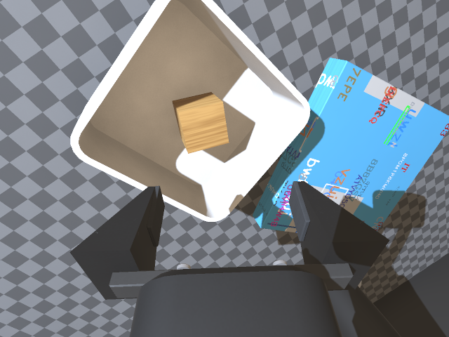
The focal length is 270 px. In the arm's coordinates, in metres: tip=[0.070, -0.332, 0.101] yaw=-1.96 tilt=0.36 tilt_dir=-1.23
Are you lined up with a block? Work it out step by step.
Block: pixel (201, 121)
Where the gripper would land: (196, 140)
Error right in the picture ≈ 0.005 m
Error up in the picture ≈ 0.014 m
Picture right, in the arm's axes = (cos(yaw), sin(yaw)) = (cos(-1.96), sin(-1.96)) = (-0.379, -0.925)
Picture up, in the arm's axes = (-sin(yaw), cos(yaw)) = (0.925, -0.379)
Move = error right * picture right + error up * picture up = 0.005 * (-0.379, -0.925) + 0.014 * (0.925, -0.379) = (0.011, -0.010) m
Target = tip + move = (0.070, -0.332) + (0.011, -0.010) = (0.081, -0.342) m
Distance to move = sqrt(0.011^2 + (-0.010)^2) = 0.015 m
Lined up (within 0.02 m)? 0.015 < 0.02, so yes
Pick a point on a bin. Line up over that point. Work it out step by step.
Bin: pixel (178, 71)
Where the gripper would land: (196, 140)
Error right in the picture ≈ -0.003 m
Error up in the picture ≈ 0.045 m
Picture right, in the arm's axes = (cos(yaw), sin(yaw)) = (cos(-1.96), sin(-1.96)) = (-0.379, -0.925)
Picture up, in the arm's axes = (-sin(yaw), cos(yaw)) = (0.925, -0.379)
Move = error right * picture right + error up * picture up = -0.003 * (-0.379, -0.925) + 0.045 * (0.925, -0.379) = (0.043, -0.014) m
Target = tip + move = (0.070, -0.332) + (0.043, -0.014) = (0.113, -0.346) m
Distance to move = sqrt(0.043^2 + (-0.014)^2) = 0.045 m
Lined up to begin with (within 0.02 m)? 0.045 >= 0.02, so no
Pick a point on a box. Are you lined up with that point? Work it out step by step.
Box: pixel (354, 147)
Where the gripper would land: (196, 140)
Error right in the picture ≈ 0.164 m
Error up in the picture ≈ -0.036 m
Picture right, in the arm's axes = (cos(yaw), sin(yaw)) = (cos(-1.96), sin(-1.96)) = (-0.379, -0.925)
Picture up, in the arm's axes = (-sin(yaw), cos(yaw)) = (0.925, -0.379)
Move = error right * picture right + error up * picture up = 0.164 * (-0.379, -0.925) + (-0.036) * (0.925, -0.379) = (-0.095, -0.138) m
Target = tip + move = (0.070, -0.332) + (-0.095, -0.138) = (-0.025, -0.470) m
Distance to move = sqrt((-0.095)^2 + (-0.138)^2) = 0.168 m
Lined up (within 0.02 m)? 0.168 >= 0.02, so no
